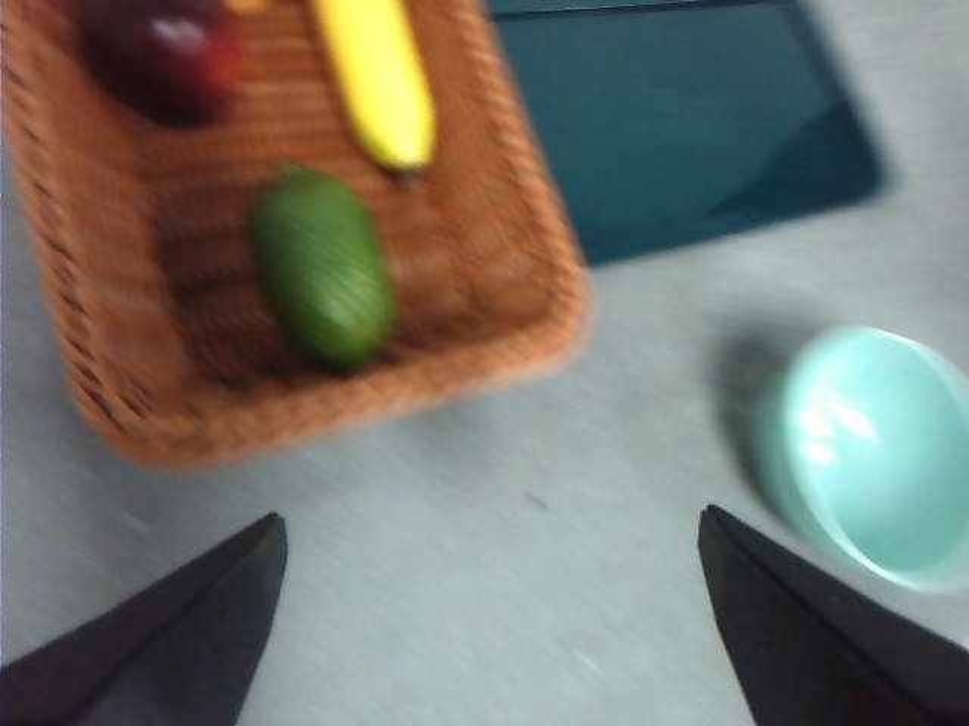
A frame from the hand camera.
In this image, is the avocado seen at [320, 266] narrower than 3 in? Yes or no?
Yes
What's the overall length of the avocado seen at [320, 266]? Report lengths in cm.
9 cm
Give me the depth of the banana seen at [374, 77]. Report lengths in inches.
12 in
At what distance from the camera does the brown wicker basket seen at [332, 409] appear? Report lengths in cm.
25 cm
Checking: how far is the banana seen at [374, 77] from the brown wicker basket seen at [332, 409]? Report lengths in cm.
16 cm
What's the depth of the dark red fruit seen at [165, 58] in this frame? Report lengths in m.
0.27 m
